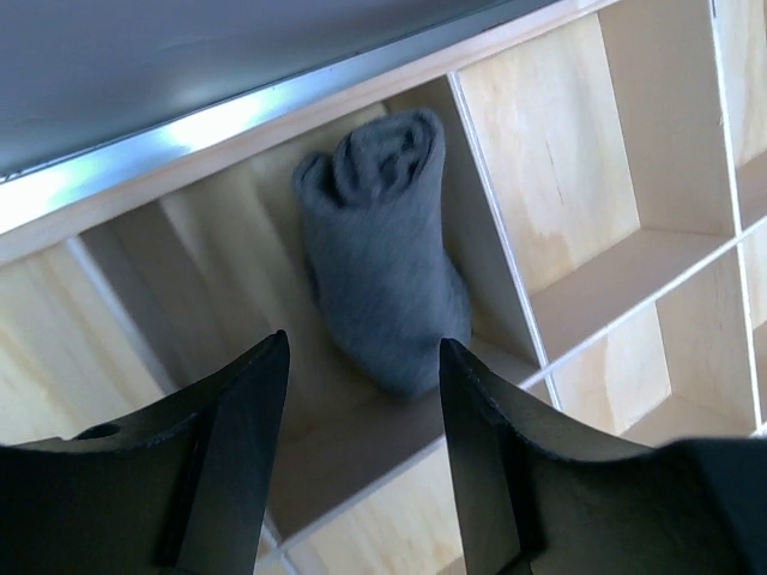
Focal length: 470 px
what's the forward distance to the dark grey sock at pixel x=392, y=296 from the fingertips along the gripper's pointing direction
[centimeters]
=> The dark grey sock is 1.0cm ahead.
